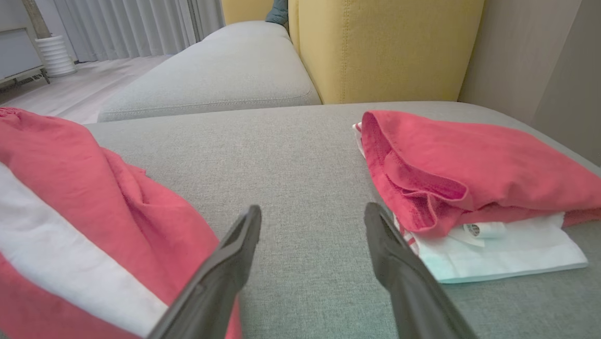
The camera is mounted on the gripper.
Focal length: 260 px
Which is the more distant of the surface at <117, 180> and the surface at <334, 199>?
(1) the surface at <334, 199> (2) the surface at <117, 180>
1

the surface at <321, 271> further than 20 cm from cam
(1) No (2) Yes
1

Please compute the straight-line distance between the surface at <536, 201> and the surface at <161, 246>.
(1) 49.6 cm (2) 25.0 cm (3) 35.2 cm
2

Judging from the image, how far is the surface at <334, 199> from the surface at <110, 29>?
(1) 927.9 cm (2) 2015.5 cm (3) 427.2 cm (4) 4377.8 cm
3

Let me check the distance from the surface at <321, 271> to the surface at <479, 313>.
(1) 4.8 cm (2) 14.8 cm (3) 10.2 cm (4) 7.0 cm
3

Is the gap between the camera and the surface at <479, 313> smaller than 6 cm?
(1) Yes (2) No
2

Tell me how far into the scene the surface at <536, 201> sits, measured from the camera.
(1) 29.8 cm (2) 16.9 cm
2

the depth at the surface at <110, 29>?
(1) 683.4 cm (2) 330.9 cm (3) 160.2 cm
2

